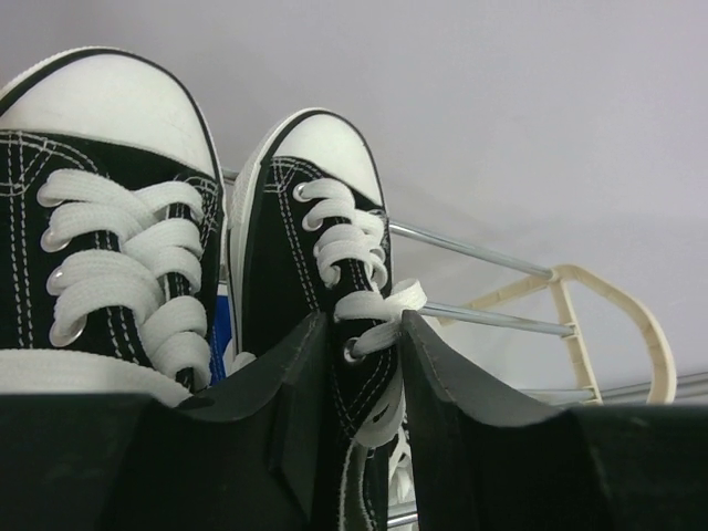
What's the 3D distance the point at (x=39, y=143) to the point at (x=253, y=64)?
218 mm.
What's the depth of the point at (x=253, y=64) in this frame?
315 mm.
What's the z-distance of the point at (x=39, y=143) from the camera?
128 mm.
In this picture, how far from the camera is the point at (x=121, y=104)?
147 mm.
What is the true 3D distance from the point at (x=201, y=19) to the point at (x=330, y=347)?
261 mm.
Is the point at (x=460, y=273) at less than 240 mm from the camera? (yes/no)
No.
Next, the distance between the point at (x=630, y=131) and the point at (x=121, y=104).
364 mm.
Need the farther of the point at (x=330, y=347) and the point at (x=630, y=131) from the camera.
The point at (x=630, y=131).
